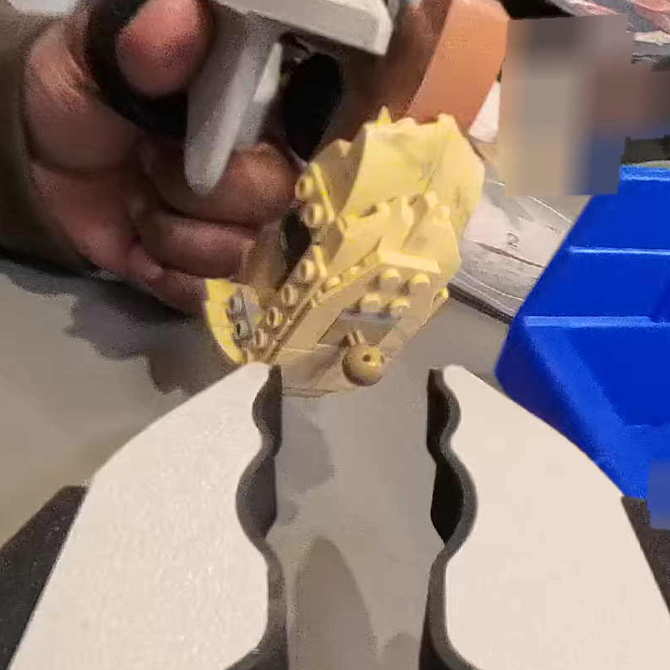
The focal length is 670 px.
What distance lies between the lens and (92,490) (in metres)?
0.092

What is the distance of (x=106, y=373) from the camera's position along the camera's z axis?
0.248 m

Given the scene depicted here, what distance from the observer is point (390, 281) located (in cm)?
12.9

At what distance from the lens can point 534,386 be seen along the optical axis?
0.215m

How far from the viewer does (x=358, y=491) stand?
222 mm

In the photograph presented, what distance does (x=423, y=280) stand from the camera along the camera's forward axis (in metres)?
0.130

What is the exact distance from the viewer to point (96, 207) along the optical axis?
0.825ft

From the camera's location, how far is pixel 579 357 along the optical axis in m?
0.215
